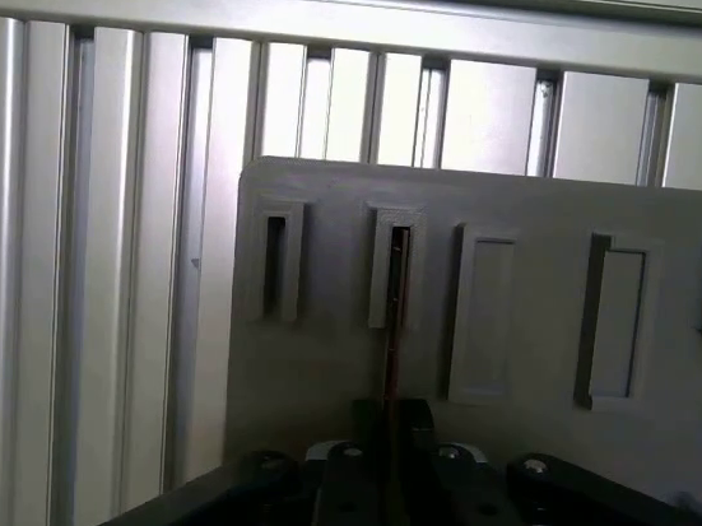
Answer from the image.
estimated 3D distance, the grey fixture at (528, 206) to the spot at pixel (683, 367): 8 centimeters
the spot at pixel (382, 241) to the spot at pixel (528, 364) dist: 7 centimeters
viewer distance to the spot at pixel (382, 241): 15 centimeters
